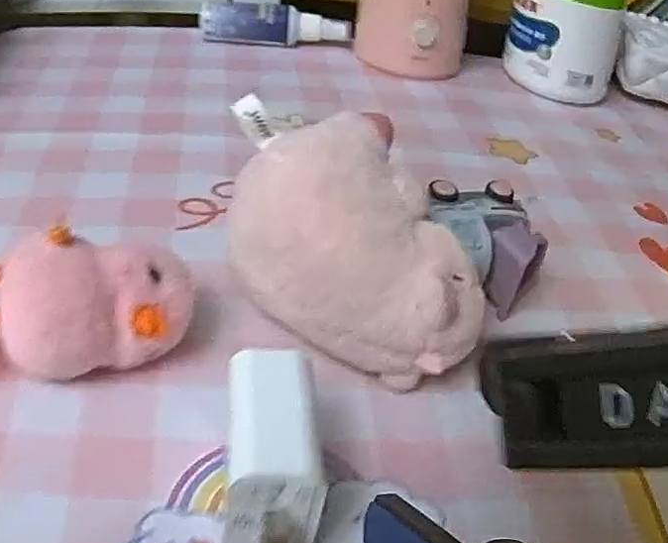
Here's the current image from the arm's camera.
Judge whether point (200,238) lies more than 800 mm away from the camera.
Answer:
No
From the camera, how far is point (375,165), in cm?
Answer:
That's 28.6 cm.
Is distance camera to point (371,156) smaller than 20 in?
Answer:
Yes
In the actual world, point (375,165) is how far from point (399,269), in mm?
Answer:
Best guess: 44 mm.
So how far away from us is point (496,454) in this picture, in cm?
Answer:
That's 27.2 cm.
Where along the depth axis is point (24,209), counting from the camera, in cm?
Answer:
It's roughly 36.0 cm from the lens.
